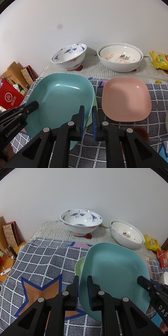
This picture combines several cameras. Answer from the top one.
Between the surface at column 45, row 48 and the surface at column 53, row 56, the one lying at greater depth is the surface at column 45, row 48.
The z-distance from the camera to the surface at column 146, row 108 is 0.157 metres.
Of the two, the pink plate at column 126, row 99 and the surface at column 39, row 97, the one nearest the camera is the surface at column 39, row 97.
When the surface at column 42, row 109 and the surface at column 61, row 26 are compared by camera distance, the farther is the surface at column 61, row 26.
